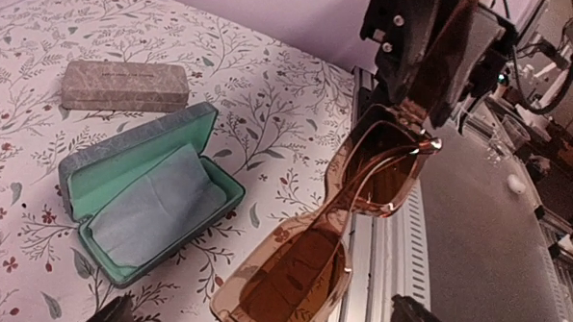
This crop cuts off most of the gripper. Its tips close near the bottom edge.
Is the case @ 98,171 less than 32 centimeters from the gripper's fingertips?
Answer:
Yes.
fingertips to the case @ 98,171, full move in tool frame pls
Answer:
Left: 12.5 centimeters, then down: 2.4 centimeters, then forward: 13.7 centimeters.
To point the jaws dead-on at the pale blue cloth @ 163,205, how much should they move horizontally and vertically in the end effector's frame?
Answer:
Left: 9.4 centimeters, then down: 8.6 centimeters.
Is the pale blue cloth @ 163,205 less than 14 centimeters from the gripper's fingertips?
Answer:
No.
